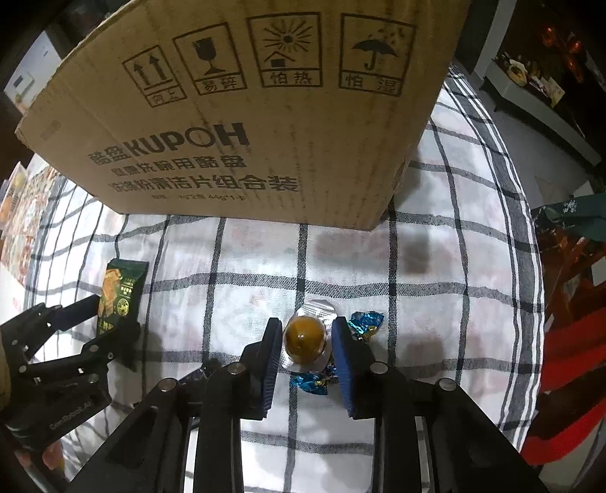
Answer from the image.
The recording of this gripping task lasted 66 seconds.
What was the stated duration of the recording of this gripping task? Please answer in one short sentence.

The recording lasted 66 seconds.

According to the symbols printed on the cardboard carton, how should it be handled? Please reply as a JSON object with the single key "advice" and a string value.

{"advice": "Keep it upright, handle it with care as fragile, and keep it away from heat and moisture."}

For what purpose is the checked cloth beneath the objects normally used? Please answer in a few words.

Covering and protecting a table

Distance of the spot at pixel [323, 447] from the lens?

0.116m

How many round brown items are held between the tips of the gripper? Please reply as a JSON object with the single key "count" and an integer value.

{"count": 1}

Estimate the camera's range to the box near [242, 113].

0.063m

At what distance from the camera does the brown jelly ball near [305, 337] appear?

0.121m

